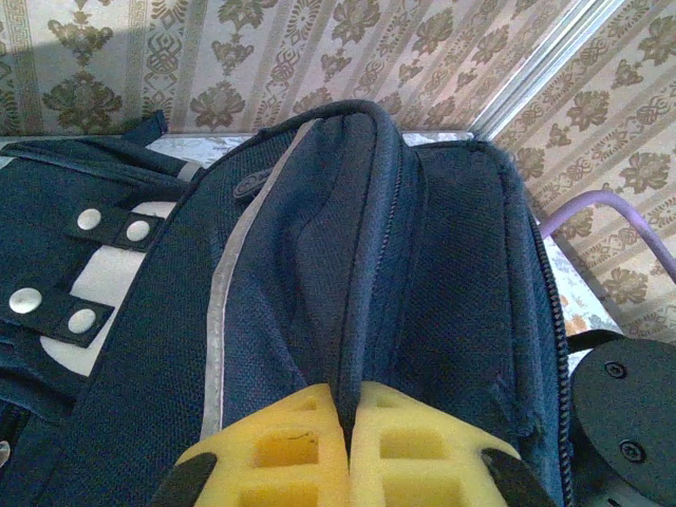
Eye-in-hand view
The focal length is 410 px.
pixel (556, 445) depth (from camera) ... 92 mm
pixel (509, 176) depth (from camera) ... 125 mm
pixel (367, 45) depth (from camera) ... 529 mm
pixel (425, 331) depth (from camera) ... 117 mm
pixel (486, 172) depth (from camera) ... 131 mm
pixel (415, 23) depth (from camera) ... 536 mm
